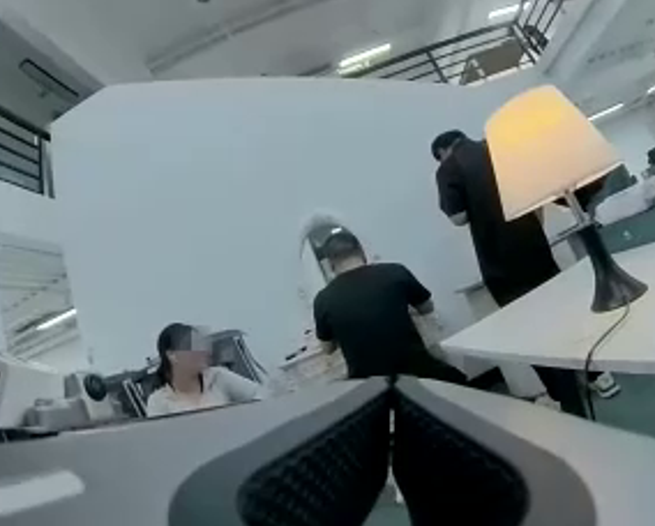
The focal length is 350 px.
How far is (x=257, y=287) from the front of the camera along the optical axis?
96.78 inches

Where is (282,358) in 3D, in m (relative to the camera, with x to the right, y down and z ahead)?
(-0.303, 0.633, 2.355)

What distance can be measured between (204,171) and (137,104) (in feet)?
3.31

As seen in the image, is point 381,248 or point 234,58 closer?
point 381,248

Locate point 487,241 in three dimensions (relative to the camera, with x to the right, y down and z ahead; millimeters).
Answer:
(710, -87, 1451)

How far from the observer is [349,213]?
244.9 cm

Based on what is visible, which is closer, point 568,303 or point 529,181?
point 529,181

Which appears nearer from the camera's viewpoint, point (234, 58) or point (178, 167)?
point (178, 167)

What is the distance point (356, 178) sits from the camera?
2.48 metres

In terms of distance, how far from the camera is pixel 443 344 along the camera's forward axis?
2.546 ft

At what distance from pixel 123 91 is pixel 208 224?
1.63m

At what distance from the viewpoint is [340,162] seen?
2507mm

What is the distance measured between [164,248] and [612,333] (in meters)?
2.72

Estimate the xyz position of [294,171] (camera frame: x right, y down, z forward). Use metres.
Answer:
(-0.257, -0.663, 2.541)

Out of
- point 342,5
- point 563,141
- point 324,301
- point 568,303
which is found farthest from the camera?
point 342,5

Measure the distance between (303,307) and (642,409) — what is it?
78.24 inches

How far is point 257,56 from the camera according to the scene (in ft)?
17.97

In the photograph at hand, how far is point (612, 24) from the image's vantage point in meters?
2.39

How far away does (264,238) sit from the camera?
250.2 centimetres

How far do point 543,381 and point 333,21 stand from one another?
586.7cm

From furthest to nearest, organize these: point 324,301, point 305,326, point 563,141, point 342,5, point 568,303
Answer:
1. point 342,5
2. point 305,326
3. point 324,301
4. point 568,303
5. point 563,141

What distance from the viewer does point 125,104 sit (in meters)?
2.81

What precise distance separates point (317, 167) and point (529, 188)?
7.254 feet
